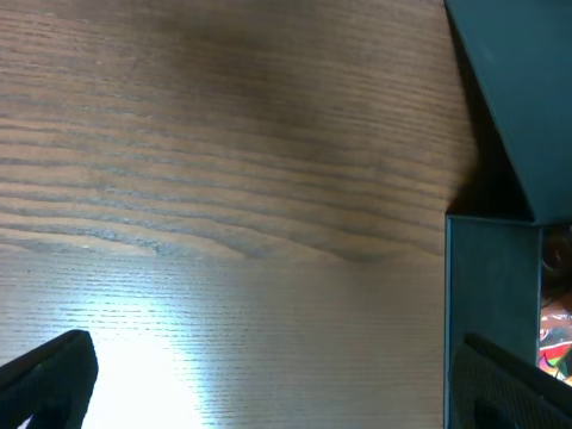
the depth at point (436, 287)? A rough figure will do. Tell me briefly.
Looking through the camera, point (436, 287) is about 0.31 metres away.
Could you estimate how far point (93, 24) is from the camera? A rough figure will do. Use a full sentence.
From the viewpoint of this photo, point (93, 24) is 0.23 metres away.
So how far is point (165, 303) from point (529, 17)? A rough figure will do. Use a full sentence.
In the real scene, point (165, 303) and point (529, 17) are separated by 0.34 metres, point to point.
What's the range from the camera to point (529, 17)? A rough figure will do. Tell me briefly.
The camera sees point (529, 17) at a depth of 0.30 metres.
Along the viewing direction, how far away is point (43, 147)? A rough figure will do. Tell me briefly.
The image puts point (43, 147) at a depth of 0.23 metres.
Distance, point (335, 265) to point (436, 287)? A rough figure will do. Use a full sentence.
Taking depth into account, point (335, 265) and point (436, 287) are 0.09 metres apart.
